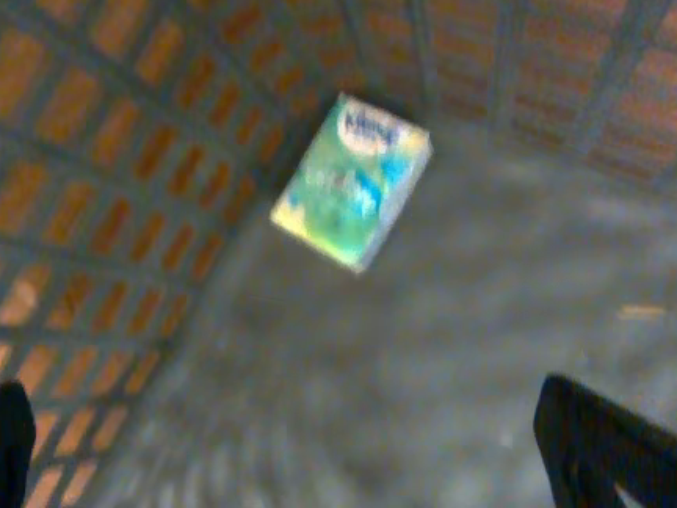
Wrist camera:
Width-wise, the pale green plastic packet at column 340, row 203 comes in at 6.0 cm.
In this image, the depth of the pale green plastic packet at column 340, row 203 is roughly 27.3 cm.
